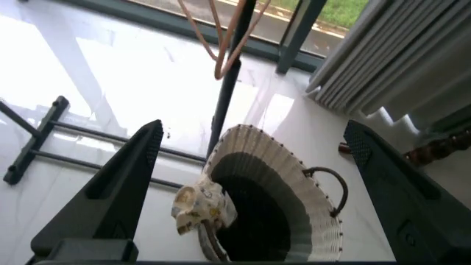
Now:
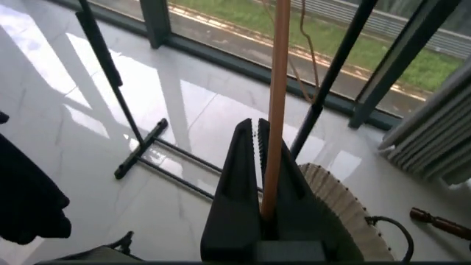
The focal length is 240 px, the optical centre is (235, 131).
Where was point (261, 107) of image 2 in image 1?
[183, 64]
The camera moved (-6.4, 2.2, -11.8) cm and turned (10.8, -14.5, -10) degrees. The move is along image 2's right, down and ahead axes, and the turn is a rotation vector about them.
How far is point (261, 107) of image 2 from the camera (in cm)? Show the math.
Same point in image 1: (183, 64)
Lens distortion: small
Corrected for the turn = (183, 64) rotated by (-10.8, 14.5, 10) degrees = (253, 109)
Parallax in x = 253 - 261 = -8 px, too small to triangulate
Estimated depth ~ 143.4 cm
